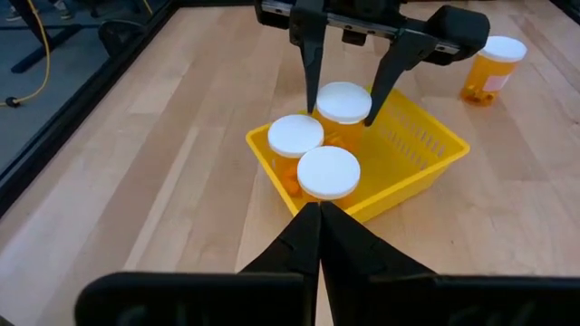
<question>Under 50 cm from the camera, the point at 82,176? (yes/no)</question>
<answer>Yes</answer>
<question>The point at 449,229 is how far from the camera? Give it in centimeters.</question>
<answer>24.3</answer>
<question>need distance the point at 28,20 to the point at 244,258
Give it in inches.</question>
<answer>125.4</answer>
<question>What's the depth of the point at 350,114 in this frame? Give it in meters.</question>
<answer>0.226</answer>
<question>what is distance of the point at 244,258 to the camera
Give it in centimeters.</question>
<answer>23.5</answer>
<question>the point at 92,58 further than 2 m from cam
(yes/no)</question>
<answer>Yes</answer>
